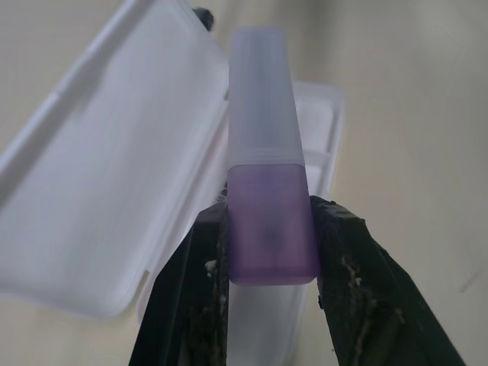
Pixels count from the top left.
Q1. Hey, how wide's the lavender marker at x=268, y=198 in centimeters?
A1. ~2.7 cm

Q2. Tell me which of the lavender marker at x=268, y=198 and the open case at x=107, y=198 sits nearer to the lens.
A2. The lavender marker

